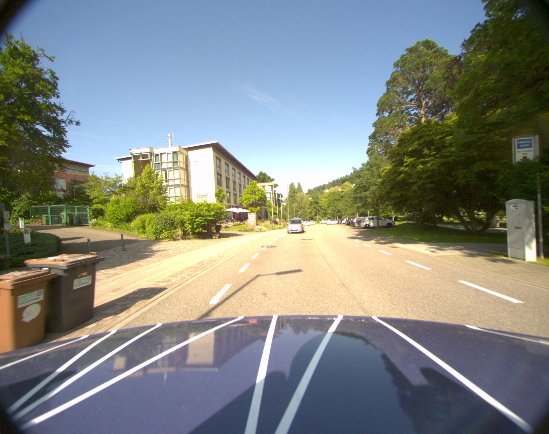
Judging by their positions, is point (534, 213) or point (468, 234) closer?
point (534, 213)

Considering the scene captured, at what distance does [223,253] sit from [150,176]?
18.8 m

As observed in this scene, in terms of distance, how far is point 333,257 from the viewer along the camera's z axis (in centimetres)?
796

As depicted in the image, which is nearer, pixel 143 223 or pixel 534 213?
pixel 534 213

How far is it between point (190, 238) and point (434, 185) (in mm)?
17445

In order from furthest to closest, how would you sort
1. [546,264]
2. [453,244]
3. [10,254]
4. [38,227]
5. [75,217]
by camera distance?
[75,217]
[38,227]
[453,244]
[10,254]
[546,264]

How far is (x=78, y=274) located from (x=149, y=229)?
13.1 meters

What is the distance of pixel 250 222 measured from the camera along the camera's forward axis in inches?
1054

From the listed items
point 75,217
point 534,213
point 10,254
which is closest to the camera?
point 534,213

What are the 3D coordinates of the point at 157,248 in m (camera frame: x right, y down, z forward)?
(-6.69, 1.69, 10.95)

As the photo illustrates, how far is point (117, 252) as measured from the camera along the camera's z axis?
9901 millimetres

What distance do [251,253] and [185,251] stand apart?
372cm

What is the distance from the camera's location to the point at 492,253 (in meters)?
7.32

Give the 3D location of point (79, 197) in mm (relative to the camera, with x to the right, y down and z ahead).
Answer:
(-24393, -2678, 23943)

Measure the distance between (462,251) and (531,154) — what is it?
3977 millimetres

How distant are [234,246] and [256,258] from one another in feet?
13.0

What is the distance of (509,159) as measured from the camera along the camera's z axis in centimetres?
657

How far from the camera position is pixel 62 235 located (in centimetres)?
1499

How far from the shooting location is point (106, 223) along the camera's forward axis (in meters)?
19.1

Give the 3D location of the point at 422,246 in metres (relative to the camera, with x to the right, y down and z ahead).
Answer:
(7.14, 1.33, 9.35)

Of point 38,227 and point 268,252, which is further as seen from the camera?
point 38,227

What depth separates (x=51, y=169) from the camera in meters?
21.0

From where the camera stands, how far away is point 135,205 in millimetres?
17976
